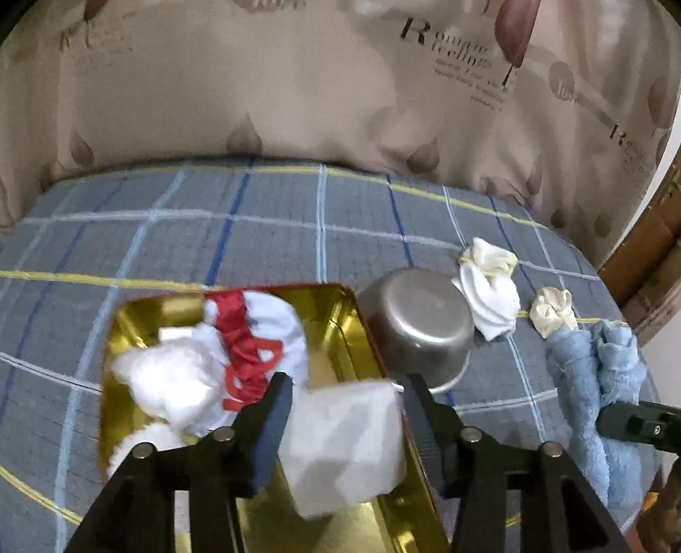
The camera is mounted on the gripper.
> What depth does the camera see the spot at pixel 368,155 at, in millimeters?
about 422 millimeters
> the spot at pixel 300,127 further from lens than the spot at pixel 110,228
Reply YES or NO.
YES
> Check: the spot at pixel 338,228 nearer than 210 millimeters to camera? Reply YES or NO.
NO
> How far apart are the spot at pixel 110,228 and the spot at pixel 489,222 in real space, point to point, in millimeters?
about 558 millimeters
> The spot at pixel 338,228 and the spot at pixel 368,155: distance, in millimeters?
about 164 millimeters
